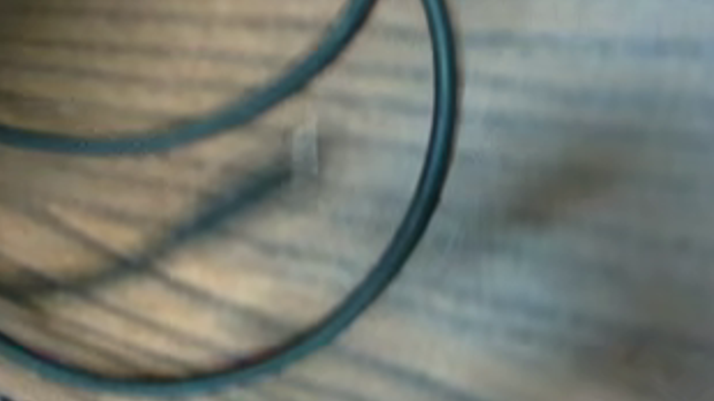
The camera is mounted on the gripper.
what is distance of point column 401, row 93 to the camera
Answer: 5.6 in or so.
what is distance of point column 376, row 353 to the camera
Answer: 5.6 in or so.
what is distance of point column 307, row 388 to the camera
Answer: 5.8 in or so.
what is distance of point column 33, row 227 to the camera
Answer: 6.6 in or so.
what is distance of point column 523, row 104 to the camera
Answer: 5.3 in or so.
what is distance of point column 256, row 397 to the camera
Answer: 5.9 in or so.
